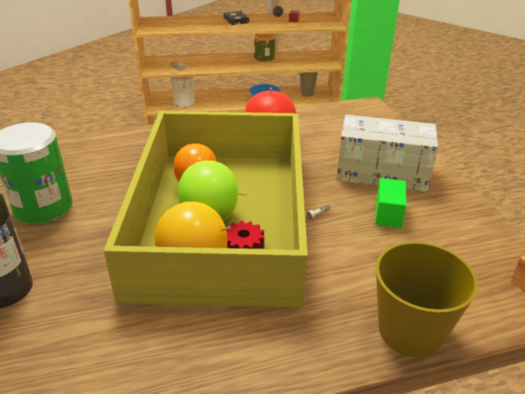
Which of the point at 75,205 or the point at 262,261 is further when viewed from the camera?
the point at 75,205

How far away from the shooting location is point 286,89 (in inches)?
90.44

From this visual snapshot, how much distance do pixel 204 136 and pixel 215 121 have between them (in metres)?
0.031

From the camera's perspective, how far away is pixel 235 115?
750 mm

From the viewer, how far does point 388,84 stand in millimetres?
2765

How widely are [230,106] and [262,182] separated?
147.4 cm

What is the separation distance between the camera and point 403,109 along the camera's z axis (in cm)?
252.8

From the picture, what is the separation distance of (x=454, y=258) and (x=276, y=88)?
1.813m

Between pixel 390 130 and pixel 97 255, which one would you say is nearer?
pixel 97 255

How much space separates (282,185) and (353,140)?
115 mm

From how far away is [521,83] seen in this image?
2789 mm

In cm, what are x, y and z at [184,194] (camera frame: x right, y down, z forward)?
(-9.1, -0.2, 61.8)

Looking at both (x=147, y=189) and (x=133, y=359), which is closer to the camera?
(x=133, y=359)

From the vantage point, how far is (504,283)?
58.8cm

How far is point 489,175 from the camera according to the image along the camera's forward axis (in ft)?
6.800

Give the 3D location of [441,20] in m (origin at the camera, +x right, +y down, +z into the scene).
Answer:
(1.231, -1.214, 3.601)

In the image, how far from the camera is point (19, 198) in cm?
63.5
